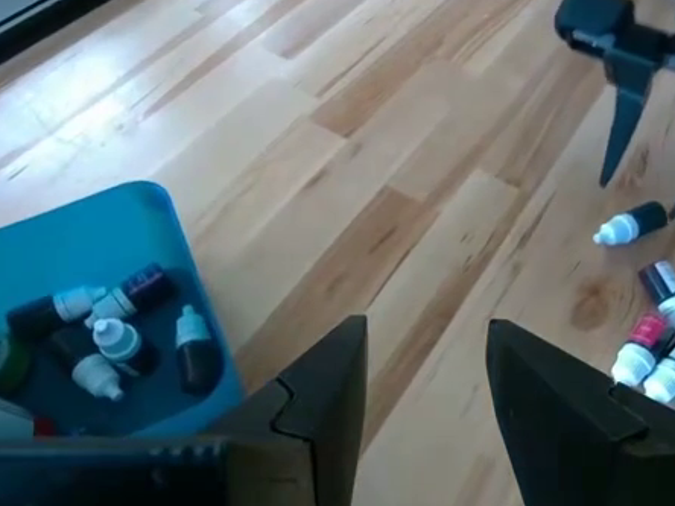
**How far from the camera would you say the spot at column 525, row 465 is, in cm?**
8.1

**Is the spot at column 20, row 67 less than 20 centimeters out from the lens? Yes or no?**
no

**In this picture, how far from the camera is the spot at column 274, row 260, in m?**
0.312

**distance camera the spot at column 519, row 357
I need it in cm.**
8.3

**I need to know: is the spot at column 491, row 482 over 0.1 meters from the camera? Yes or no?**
yes

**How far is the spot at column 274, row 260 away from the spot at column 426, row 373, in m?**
0.116

